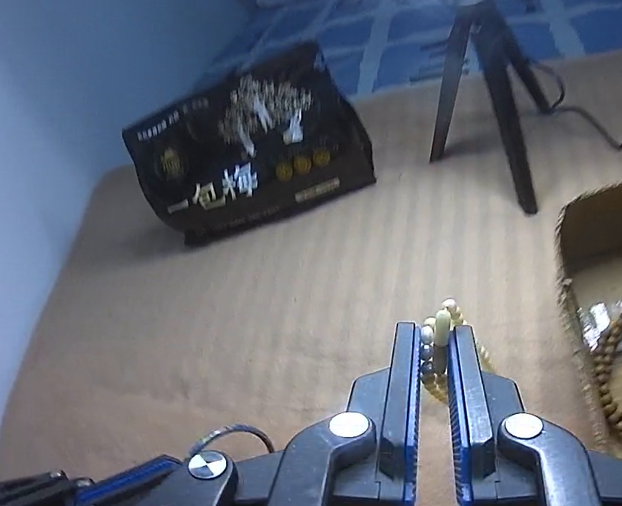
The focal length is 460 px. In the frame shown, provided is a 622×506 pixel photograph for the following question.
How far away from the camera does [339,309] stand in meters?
0.374

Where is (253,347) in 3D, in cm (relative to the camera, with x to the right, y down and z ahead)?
(-5.2, 8.2, 39.2)

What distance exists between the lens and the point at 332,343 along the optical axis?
35.7 centimetres

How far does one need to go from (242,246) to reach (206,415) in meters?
0.184

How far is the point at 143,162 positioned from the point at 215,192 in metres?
0.090

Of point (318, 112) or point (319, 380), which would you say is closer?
point (319, 380)

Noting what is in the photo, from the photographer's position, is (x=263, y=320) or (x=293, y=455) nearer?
(x=293, y=455)

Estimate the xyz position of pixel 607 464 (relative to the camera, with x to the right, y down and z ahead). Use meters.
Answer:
(0.051, 0.041, 0.064)

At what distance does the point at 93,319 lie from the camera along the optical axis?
532mm

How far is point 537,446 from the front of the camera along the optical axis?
0.069 meters

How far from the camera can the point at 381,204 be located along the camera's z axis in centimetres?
42.7

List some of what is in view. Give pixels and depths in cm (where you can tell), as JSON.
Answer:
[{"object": "pale bead necklace", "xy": [448, 321]}, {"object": "bed", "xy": [274, 296], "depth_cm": 41.6}]

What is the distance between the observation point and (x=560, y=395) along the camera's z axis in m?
0.246

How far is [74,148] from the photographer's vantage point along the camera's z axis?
27.33 inches

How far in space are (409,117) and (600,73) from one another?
0.227 m

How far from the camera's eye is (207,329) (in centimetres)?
43.0

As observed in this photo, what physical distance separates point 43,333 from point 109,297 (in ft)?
0.490

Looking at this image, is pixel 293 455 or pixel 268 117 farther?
pixel 268 117
